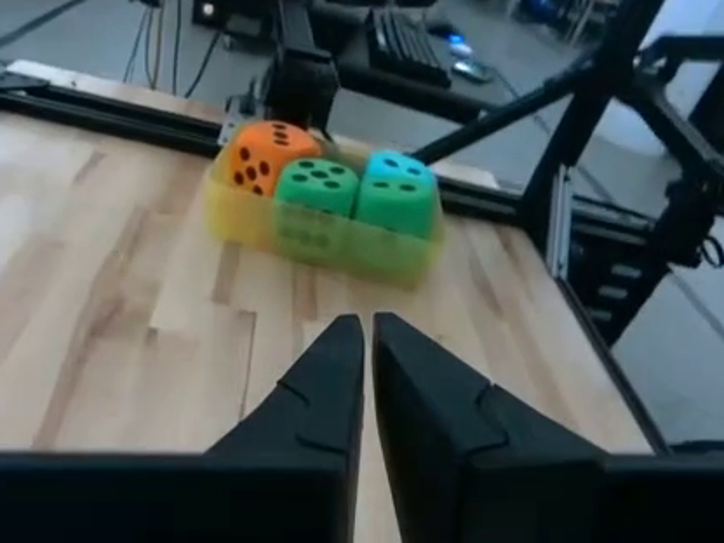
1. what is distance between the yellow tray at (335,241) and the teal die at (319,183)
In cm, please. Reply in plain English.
Roughly 6.0 centimeters in a straight line.
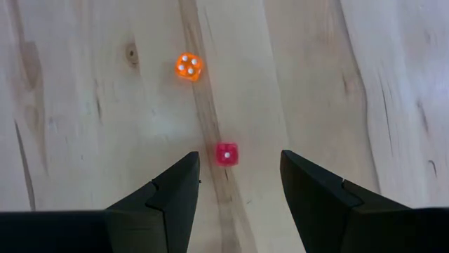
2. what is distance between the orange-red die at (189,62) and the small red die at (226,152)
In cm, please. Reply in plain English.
Roughly 5.9 centimeters in a straight line.
